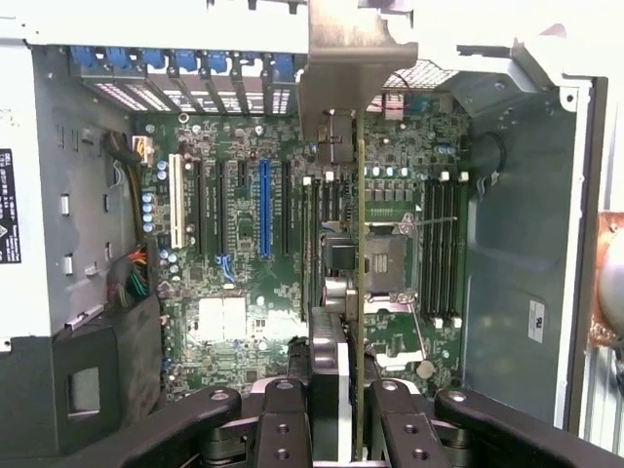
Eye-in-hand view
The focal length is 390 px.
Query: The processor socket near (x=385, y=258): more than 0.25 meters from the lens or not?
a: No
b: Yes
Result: b: Yes
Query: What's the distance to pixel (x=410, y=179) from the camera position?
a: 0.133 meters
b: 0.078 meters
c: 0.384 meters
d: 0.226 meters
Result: c: 0.384 meters
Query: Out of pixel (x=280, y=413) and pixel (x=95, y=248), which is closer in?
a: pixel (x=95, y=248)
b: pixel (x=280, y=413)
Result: b: pixel (x=280, y=413)
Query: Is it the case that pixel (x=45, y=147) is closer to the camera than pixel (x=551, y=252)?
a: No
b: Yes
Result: b: Yes
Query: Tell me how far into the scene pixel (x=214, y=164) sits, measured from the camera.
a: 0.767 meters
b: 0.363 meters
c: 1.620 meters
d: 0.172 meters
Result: b: 0.363 meters
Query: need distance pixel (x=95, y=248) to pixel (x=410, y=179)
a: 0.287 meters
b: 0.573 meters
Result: a: 0.287 meters
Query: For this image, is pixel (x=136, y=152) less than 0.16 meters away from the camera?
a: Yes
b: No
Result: b: No
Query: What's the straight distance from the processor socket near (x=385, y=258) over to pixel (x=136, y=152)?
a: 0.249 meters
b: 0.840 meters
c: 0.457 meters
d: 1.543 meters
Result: a: 0.249 meters
